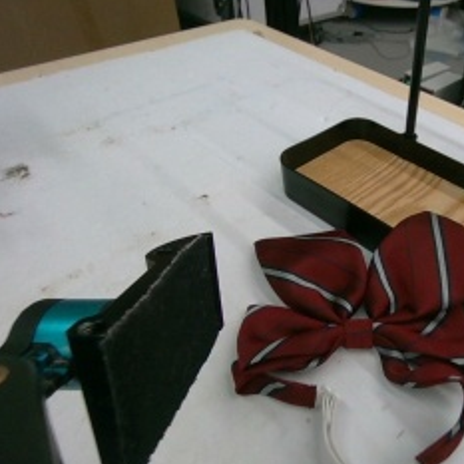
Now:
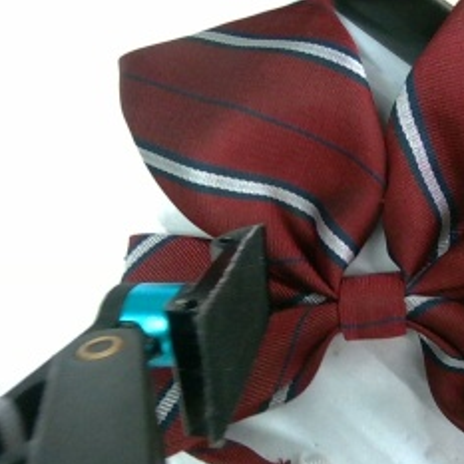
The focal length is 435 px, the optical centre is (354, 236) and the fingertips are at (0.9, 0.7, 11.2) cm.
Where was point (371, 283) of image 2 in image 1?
[359, 319]
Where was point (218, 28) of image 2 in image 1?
[300, 235]
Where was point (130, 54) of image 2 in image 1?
[262, 239]
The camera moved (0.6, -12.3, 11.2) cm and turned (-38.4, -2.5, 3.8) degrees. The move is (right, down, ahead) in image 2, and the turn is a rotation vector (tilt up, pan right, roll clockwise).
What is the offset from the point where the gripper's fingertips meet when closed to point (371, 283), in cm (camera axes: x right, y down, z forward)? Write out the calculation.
Same point in image 1: (359, 319)
Lens distortion: small
With the camera's turn undone = (359, 319) rotated by (38.4, 2.5, -3.8) degrees = (376, 7)
Disparity in y = 7 - 283 = -276 px
Pixels from centre = 7 - 236 = -229 px
Depth = (focal length × move down - pixels from centre × move ahead) / disparity = (435 × (-12.3) - (-229) × 11.2) / (-276) = (-5350.5 - (-2564.8)) / (-276) = -2785.7 / (-276) = 10.1 cm
Right of the camera = (x - centre x) × depth / focal length = (371 - 354) × 10.1 / 435 = 0.4 cm
Down from the camera = (y - centre y) × depth / focal length = (283 - 236) × 10.1 / 435 = 1.1 cm
Offset = (right, down, depth) - fingertips = (0.4, 1.1, 10.1) - (0.9, 0.7, 11.2) = (-0.5, 0.4, -1.1) cm
Between the fingers? yes
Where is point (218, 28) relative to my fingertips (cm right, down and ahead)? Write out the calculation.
Same point in image 1: (300, 235)
Lens distortion: small
With the camera's turn undone = (300, 235) rotated by (38.4, 2.5, -3.8) degrees = (296, -105)
Disparity in y = -105 - 28 = -133 px
Pixels from centre = -105 - 236 = -341 px
Depth = (focal length × move down - pixels from centre × move ahead) / disparity = (435 × (-12.3) - (-341) × 11.2) / (-133) = (-5350.5 - (-3819.2)) / (-133) = -1531.3 / (-133) = 11.5 cm
Right of the camera = (x - centre x) × depth / focal length = (218 - 354) × 11.5 / 435 = -3.6 cm
Down from the camera = (y - centre y) × depth / focal length = (28 - 236) × 11.5 / 435 = -5.5 cm
Offset = (right, down, depth) - fingertips = (-3.6, -5.5, 11.5) - (0.9, 0.7, 11.2) = (-4.5, -6.2, 0.3) cm
Between the fingers? no
